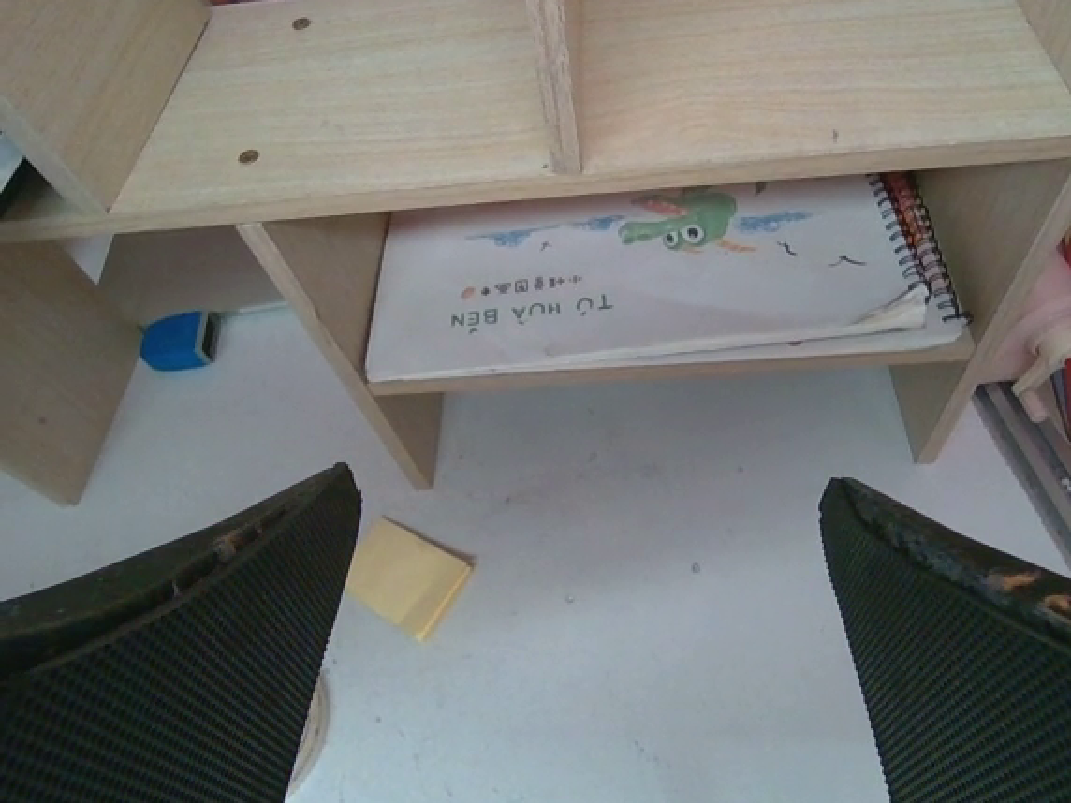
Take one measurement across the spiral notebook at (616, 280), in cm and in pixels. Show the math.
True size ≈ 29.7 cm
Endpoints: (377, 295), (938, 260)
Apparent size = √((938 - 377)² + (295 - 260)²) = 562 px
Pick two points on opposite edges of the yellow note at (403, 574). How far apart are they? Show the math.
True size ≈ 5.0 cm
Endpoints: (379, 613), (426, 541)
Apparent size = √((426 - 379)² + (613 - 541)²) = 86 px
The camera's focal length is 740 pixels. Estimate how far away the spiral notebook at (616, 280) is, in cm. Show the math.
Depth = focal length × true size / apparent size = 740 × 29.7 / 562 = 39.1 cm
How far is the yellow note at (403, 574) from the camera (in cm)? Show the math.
Depth = focal length × true size / apparent size = 740 × 5.0 / 86 = 43.0 cm
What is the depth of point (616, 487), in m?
0.48
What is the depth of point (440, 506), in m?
0.48
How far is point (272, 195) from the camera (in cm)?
28.4
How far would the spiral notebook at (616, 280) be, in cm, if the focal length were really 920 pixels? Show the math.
Depth = focal length × true size / apparent size = 920 × 29.7 / 562 = 48.6 cm
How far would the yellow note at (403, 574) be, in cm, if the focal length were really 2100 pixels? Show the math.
Depth = focal length × true size / apparent size = 2100 × 5.0 / 86 = 122.1 cm
